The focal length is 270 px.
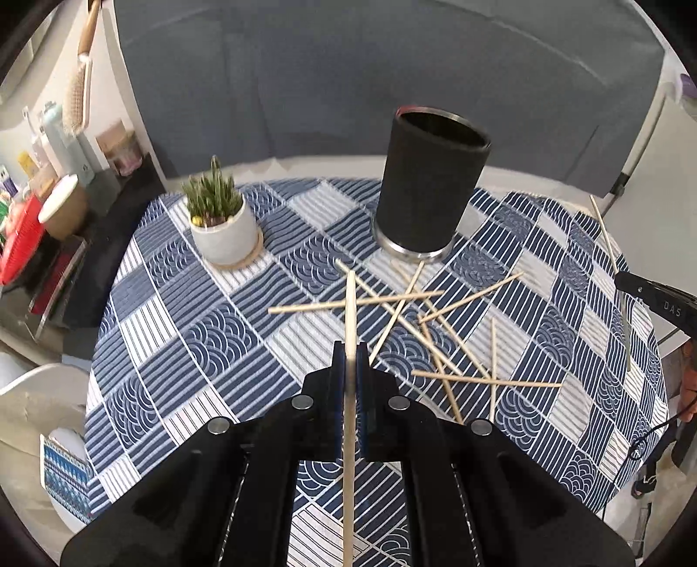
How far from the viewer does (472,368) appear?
10.12 inches

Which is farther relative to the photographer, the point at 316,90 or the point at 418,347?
the point at 316,90

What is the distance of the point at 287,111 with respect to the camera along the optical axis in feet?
1.17

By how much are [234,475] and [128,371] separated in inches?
11.29

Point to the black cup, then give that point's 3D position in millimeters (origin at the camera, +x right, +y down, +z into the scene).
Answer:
(428, 192), at (81, -91, 247)

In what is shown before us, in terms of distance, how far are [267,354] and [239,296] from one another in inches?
3.09

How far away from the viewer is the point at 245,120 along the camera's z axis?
1.175 feet

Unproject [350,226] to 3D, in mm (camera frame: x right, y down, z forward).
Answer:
(5, -79, 356)

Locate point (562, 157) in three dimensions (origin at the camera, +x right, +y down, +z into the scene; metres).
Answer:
(0.502, -0.297, 0.422)

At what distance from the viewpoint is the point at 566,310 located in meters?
0.30

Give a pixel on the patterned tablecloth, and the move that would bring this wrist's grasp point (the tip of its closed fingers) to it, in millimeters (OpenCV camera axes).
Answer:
(183, 349), offset (-180, 36, 119)

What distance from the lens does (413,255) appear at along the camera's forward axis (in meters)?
0.32

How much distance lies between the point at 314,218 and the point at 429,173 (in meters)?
0.18

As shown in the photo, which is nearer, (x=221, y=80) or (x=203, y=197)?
(x=203, y=197)

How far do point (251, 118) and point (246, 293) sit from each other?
0.954 ft

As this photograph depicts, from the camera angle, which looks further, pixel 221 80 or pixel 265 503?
pixel 221 80

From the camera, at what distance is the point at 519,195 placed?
1.398 ft

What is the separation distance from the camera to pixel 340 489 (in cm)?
19.0

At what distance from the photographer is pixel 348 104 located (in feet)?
1.18

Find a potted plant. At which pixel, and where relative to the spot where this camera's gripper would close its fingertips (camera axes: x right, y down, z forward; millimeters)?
(220,223), offset (-136, -101, 130)
